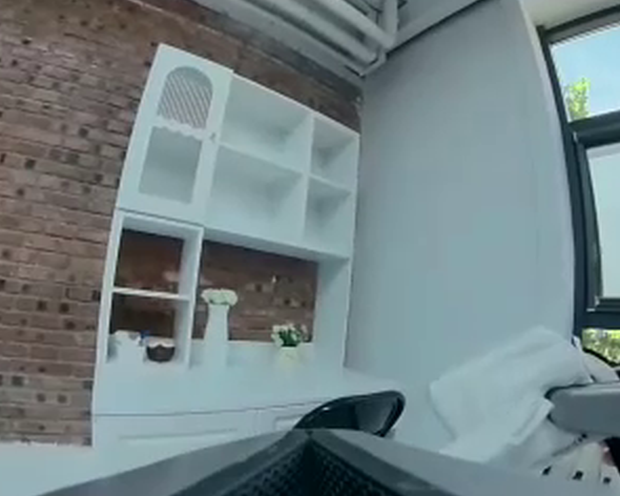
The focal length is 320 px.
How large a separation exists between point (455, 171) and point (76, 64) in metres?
1.761

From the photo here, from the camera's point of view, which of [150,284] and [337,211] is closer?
[150,284]

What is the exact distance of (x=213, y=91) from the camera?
1127mm

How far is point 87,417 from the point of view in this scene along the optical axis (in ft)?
3.269

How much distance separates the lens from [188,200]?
42.13 inches

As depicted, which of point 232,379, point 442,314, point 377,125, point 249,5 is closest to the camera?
point 232,379

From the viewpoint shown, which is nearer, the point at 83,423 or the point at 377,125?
the point at 83,423

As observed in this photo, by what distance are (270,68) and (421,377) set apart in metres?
1.809

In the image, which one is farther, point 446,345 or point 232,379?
point 446,345

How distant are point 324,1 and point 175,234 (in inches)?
52.99

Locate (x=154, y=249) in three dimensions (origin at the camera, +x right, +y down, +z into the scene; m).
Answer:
(-0.649, -0.003, 1.249)

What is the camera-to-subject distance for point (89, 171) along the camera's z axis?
3.665ft

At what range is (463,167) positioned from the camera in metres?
1.397

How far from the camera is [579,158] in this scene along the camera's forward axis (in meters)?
1.208

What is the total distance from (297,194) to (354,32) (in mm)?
1171

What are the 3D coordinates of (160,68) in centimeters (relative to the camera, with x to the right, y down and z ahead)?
(-53.1, -65.8, 101.7)

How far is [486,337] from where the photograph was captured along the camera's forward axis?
116.6 cm

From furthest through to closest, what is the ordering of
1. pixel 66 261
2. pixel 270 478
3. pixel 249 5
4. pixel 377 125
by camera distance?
1. pixel 377 125
2. pixel 249 5
3. pixel 66 261
4. pixel 270 478

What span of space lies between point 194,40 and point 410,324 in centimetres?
177.8

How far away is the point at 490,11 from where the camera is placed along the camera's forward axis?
4.521 feet

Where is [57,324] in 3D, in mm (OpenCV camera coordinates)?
(-957, 274, 990)

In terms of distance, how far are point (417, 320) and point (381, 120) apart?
1.207 meters

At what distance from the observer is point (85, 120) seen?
3.656 feet
